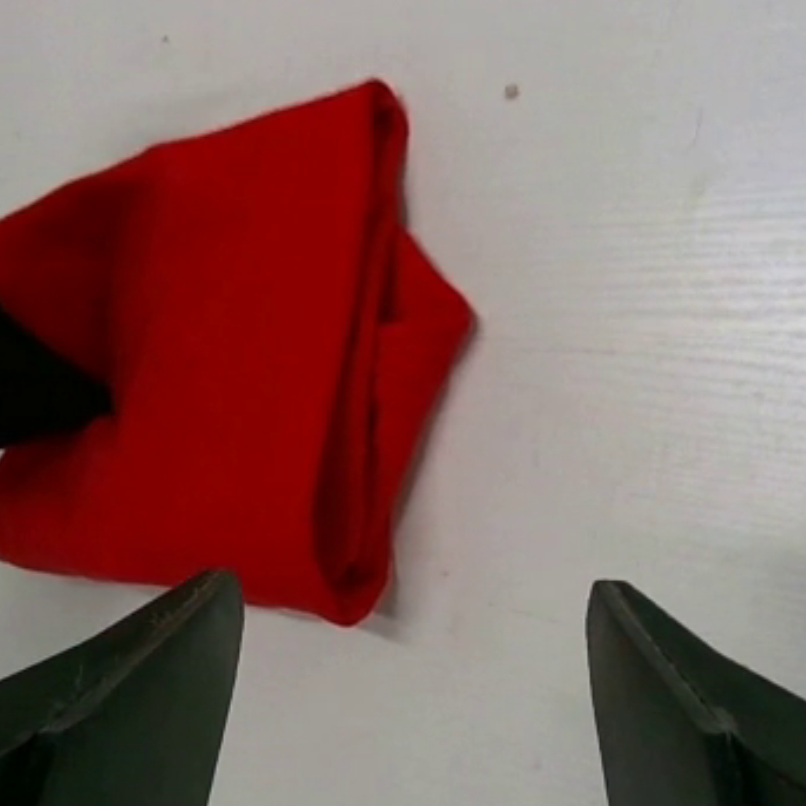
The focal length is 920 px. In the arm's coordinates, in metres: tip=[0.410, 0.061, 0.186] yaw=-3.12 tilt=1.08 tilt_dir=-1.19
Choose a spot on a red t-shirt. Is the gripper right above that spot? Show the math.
Red t-shirt: pixel (229, 346)
Going straight down, the gripper lands at: (726, 594)
Gap right in the image ≈ -0.200 m
Gap up in the image ≈ 0.100 m
Image right, in the arm's axes = (cos(yaw), sin(yaw)) = (cos(-3.12), sin(-3.12)) = (-1.000, -0.022)
Image up, in the arm's axes = (-sin(yaw), cos(yaw)) = (0.022, -1.000)
Move = gap right × image right + gap up × image up = -0.200 × (-1.000, -0.022) + 0.100 × (0.022, -1.000) = (0.202, -0.096) m
Goal = tip + move = (0.410, 0.061) + (0.202, -0.096) = (0.612, -0.035) m
Distance to move = √(0.202² + (-0.096)²) = 0.224 m
Lined up (within 0.02 m)? 0.224 ≥ 0.02, so no
